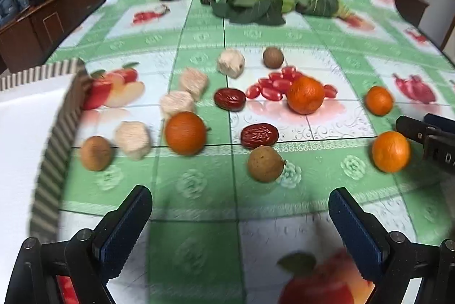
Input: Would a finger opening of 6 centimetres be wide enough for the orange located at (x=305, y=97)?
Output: yes
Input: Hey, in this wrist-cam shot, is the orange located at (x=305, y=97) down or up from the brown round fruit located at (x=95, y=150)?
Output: up
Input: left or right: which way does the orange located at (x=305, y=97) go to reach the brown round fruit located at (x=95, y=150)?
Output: left
